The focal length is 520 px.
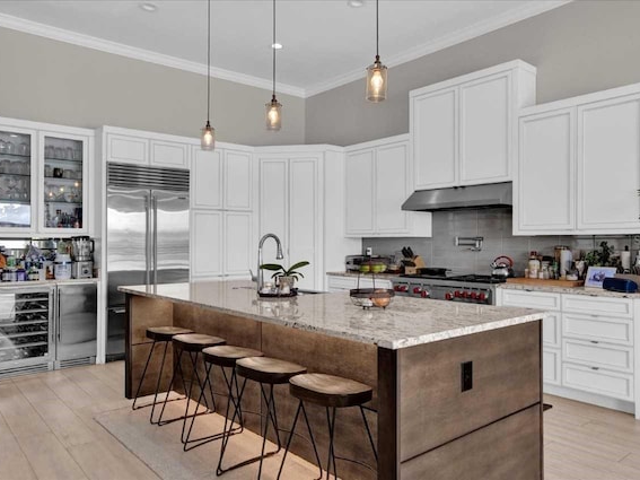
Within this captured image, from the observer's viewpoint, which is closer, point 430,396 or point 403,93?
point 430,396

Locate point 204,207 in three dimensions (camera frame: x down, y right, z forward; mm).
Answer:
(-390, -1371, 6162)

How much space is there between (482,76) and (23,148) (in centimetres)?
456

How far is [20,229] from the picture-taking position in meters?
5.13

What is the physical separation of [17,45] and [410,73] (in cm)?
431

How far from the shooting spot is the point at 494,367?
2441 mm

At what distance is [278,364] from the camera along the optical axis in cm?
275

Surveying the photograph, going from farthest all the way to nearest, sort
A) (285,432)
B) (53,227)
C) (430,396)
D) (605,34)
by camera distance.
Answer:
(53,227), (605,34), (285,432), (430,396)

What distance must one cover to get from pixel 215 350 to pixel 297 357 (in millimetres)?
510

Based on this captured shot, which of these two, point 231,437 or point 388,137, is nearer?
point 231,437

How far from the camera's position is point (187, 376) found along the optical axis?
4087 millimetres

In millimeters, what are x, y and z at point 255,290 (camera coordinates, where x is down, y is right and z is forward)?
(379, -480, 3858)

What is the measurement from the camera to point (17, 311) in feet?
16.2

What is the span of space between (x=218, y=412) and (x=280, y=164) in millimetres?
3630

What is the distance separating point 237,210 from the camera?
21.2ft

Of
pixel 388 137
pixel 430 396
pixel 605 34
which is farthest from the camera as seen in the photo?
pixel 388 137

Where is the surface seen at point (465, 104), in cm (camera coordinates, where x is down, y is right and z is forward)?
(-132, 142, 500)

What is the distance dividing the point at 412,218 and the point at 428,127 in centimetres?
103

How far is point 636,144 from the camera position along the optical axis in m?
3.89

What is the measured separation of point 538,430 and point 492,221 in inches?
115

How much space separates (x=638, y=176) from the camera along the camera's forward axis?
387 cm

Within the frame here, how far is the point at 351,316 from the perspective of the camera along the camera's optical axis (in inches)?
100
